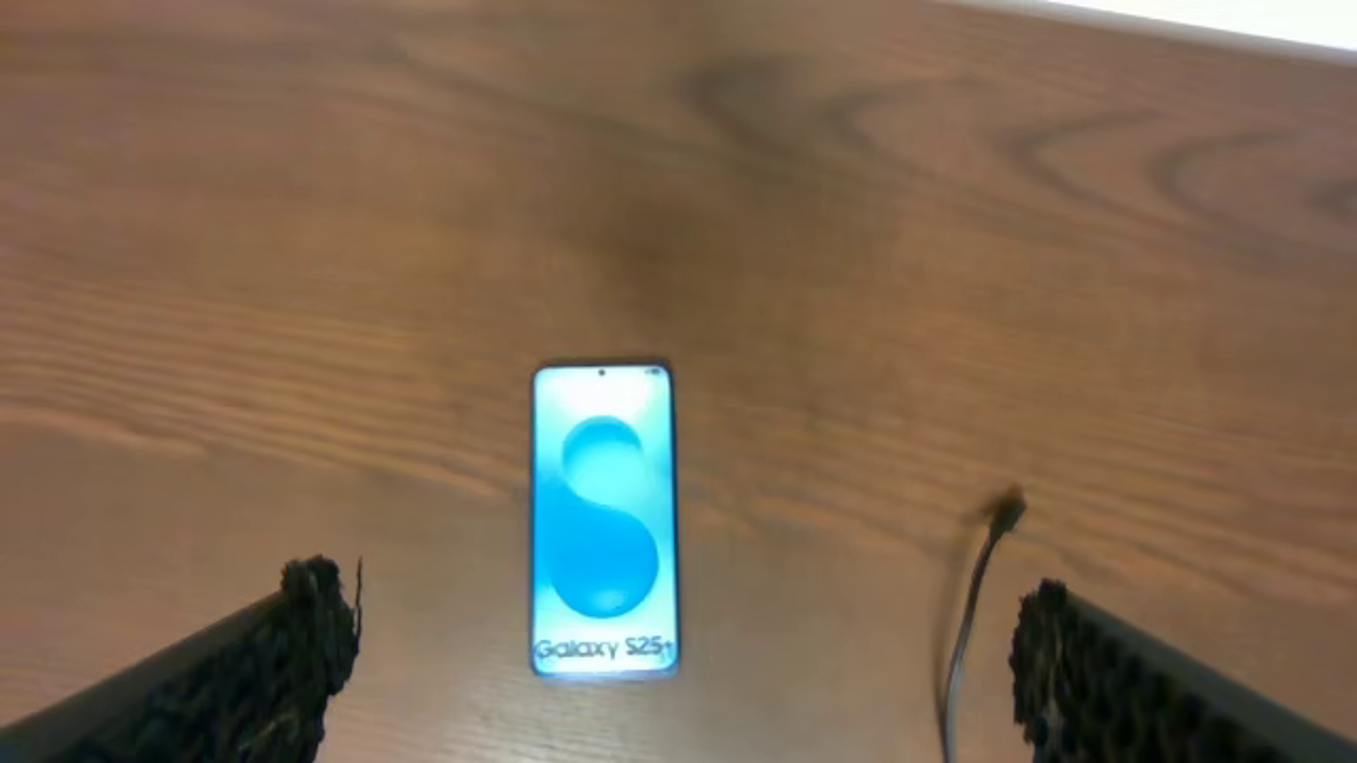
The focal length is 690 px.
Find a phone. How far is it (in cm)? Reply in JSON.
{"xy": [605, 490], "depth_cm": 35.8}
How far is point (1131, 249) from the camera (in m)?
0.406
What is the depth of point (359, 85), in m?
0.397
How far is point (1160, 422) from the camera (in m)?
0.389
